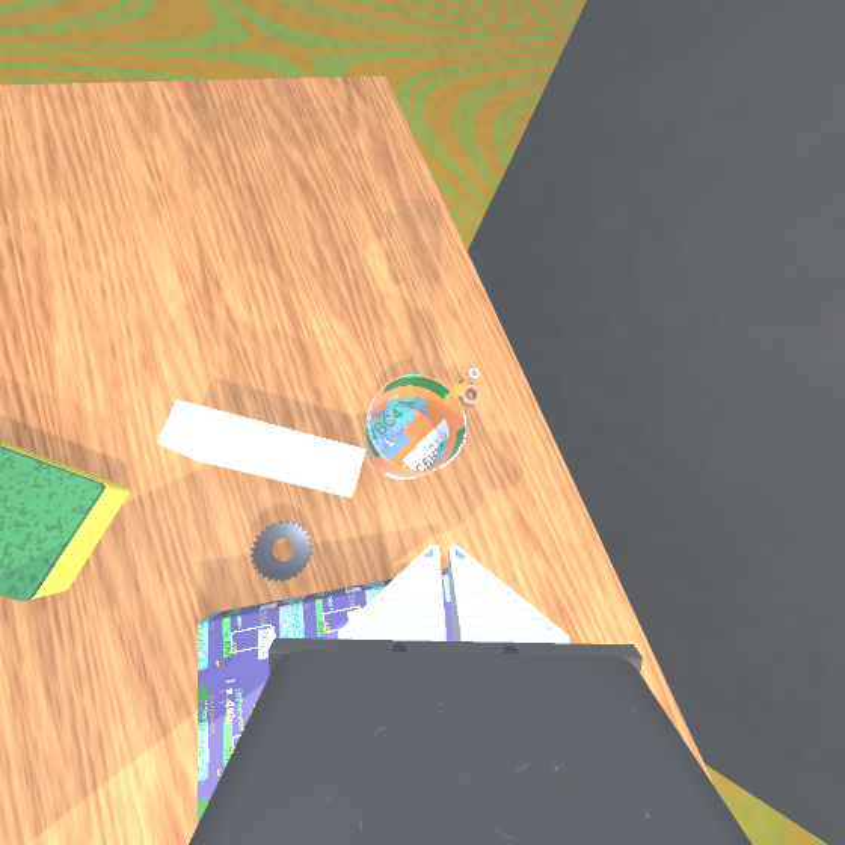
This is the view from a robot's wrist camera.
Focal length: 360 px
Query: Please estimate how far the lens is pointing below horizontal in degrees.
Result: 70
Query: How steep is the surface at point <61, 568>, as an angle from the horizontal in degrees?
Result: 89
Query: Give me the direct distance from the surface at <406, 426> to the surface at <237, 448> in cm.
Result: 14
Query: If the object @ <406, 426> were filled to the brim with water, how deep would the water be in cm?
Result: 7
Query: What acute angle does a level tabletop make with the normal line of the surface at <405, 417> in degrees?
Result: 89
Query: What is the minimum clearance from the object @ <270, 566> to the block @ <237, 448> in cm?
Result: 3
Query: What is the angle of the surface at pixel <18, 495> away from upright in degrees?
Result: 90
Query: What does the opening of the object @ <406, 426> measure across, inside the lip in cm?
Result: 7
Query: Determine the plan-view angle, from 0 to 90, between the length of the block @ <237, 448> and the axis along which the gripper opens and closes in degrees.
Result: 12
